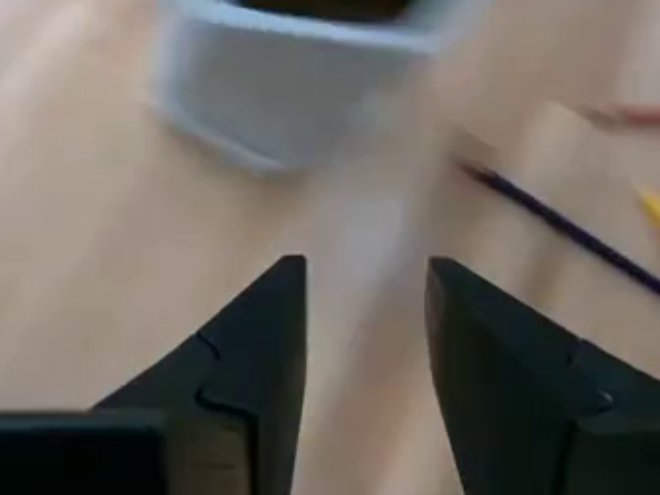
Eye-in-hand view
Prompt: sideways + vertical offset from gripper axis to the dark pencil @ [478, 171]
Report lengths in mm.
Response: Shift 80 mm right and 64 mm down.

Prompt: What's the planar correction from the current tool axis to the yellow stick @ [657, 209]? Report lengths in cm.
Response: It's 19.0 cm right and 9.0 cm down.

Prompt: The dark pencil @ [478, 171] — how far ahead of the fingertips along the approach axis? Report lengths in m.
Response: 0.245 m or so.

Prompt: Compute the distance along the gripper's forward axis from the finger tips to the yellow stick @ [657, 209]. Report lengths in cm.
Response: The yellow stick @ [657, 209]: 25.1 cm.

